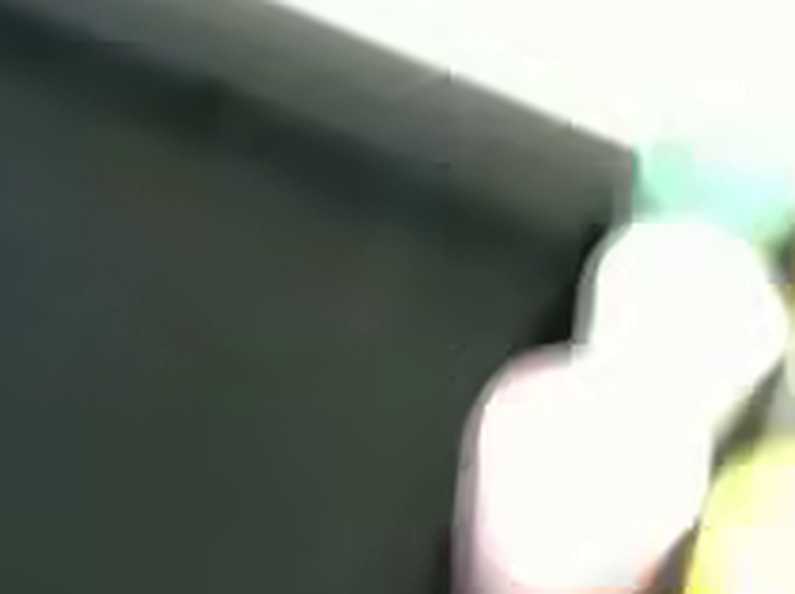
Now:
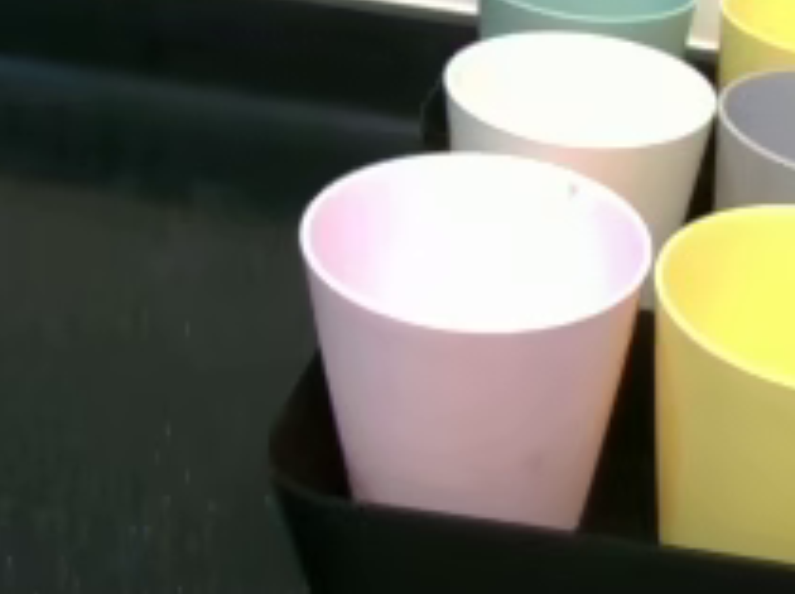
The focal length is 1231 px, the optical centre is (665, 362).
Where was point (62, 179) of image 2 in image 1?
[285, 215]
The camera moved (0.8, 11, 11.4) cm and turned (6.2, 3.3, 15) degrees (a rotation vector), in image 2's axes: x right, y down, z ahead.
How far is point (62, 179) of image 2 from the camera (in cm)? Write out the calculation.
Match in image 1: (285, 215)
Lens distortion: small
Without the rotation = (285, 215) rotated by (-6.2, -3.3, -15) degrees = (199, 460)
Parallax in y = 460 - 179 = 281 px
Pixels from centre = 460 - 362 = 98 px
Depth = (focal length · move down - pixels from centre · move ahead) / parallax = (1231 · 11 - 98 · 11.4) / 281 = (13541 - 1117.2) / 281 = 12423.8 / 281 = 44.2 cm
